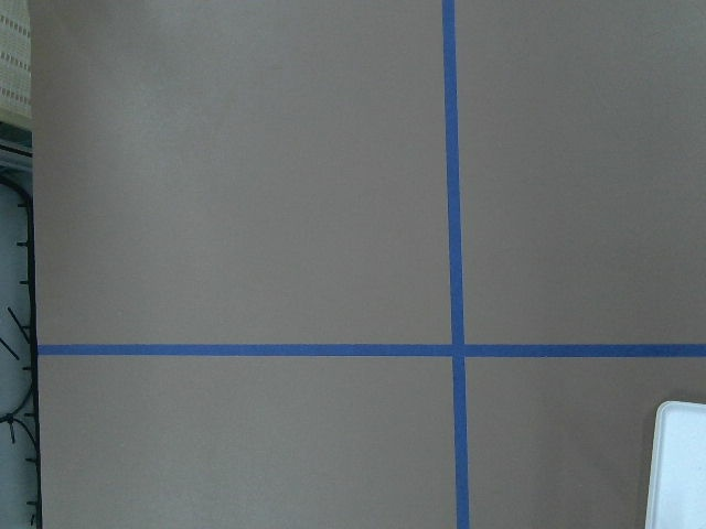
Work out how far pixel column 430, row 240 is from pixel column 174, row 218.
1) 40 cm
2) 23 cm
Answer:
2
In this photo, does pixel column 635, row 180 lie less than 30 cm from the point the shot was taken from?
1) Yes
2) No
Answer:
2
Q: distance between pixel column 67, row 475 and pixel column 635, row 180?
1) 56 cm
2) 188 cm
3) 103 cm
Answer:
1
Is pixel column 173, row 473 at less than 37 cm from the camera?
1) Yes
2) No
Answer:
2
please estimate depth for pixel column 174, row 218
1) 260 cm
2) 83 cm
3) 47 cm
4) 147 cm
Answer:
3
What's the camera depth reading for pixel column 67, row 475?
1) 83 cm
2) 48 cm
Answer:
2
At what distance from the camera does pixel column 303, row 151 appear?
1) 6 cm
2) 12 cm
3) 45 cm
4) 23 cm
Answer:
3
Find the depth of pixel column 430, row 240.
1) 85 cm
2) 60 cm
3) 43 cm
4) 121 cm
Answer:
3
